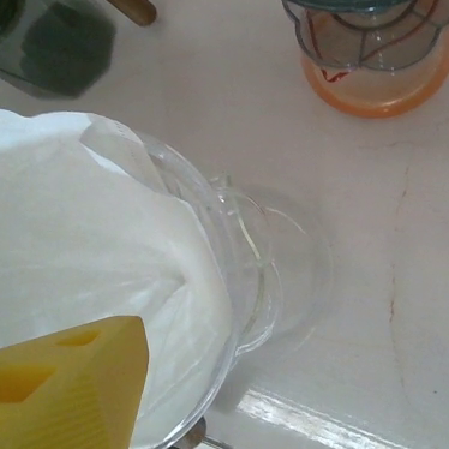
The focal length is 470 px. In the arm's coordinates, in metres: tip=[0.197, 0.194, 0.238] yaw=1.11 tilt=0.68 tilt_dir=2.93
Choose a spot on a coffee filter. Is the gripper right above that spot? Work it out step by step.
Coffee filter: at (46, 245)
Going straight down, the gripper lands at: (366, 287)
Error right in the image ≈ -0.109 m
Error up in the image ≈ 0.021 m
Image right, in the arm's axes = (cos(yaw), sin(yaw)) = (cos(1.11), sin(1.11)) = (0.445, 0.896)
Image up, in the arm's axes = (-sin(yaw), cos(yaw)) = (-0.896, 0.445)
Move = error right × image right + error up × image up = -0.109 × (0.445, 0.896) + 0.021 × (-0.896, 0.445) = (-0.067, -0.088) m
New position = tip + move = (0.197, 0.194) + (-0.067, -0.088) = (0.130, 0.106) m
Distance to move = √((-0.067)² + (-0.088)²) = 0.111 m
Lined up (within 0.02 m)? 0.111 ≥ 0.02, so no
